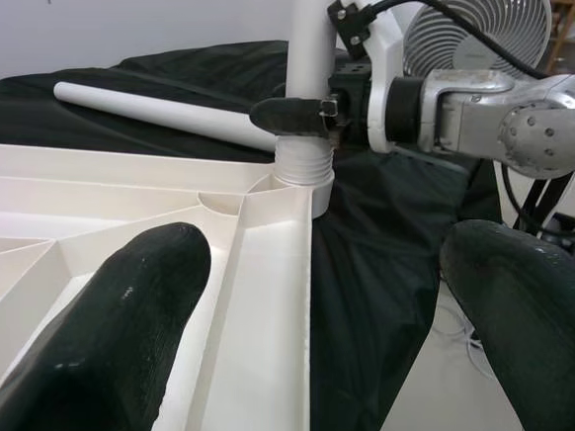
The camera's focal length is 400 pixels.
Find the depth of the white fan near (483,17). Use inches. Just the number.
19.0

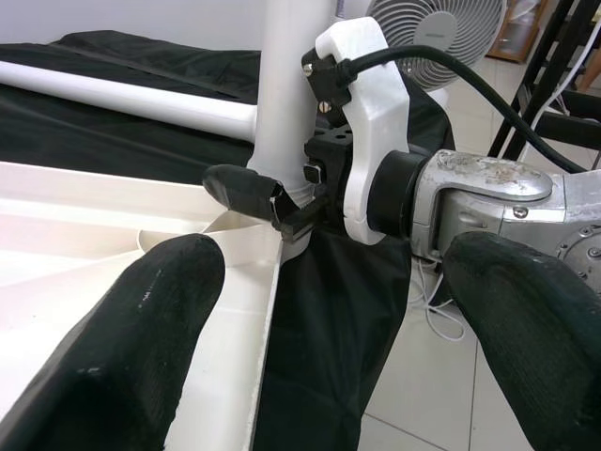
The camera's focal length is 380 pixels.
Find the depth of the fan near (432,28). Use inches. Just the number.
22.5

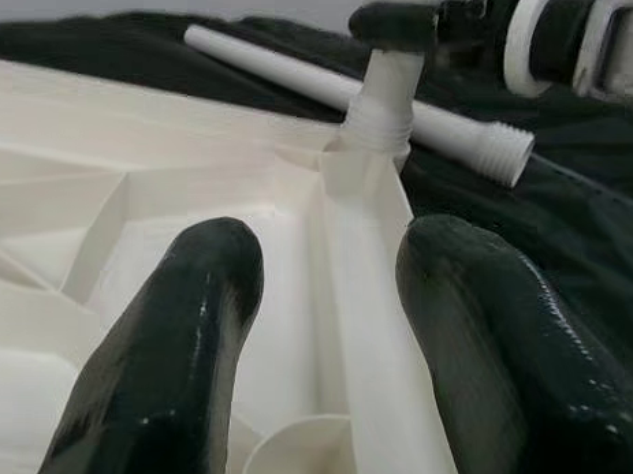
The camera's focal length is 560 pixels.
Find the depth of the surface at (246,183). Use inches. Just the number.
14.1

